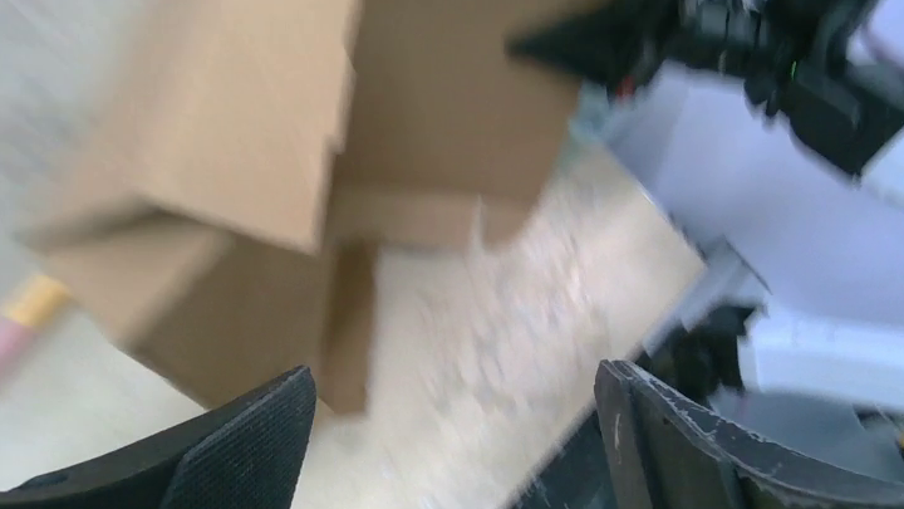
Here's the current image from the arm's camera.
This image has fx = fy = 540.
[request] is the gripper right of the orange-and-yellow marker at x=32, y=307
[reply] Yes.
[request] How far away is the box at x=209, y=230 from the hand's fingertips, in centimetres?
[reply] 11.8
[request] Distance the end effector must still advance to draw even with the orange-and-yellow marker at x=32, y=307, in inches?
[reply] 6.5
